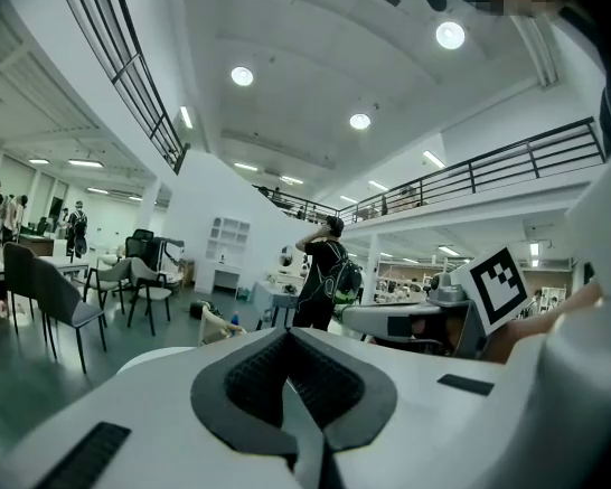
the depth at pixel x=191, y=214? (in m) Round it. Somewhere near 3.82m.
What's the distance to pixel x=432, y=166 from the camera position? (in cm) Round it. The depth is 554cm.
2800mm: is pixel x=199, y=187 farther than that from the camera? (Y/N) Y
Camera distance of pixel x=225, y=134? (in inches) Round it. That's 241in.
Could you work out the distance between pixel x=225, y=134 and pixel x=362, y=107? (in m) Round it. I'd say 5.54m.
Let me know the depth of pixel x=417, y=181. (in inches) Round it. Depth: 157in.
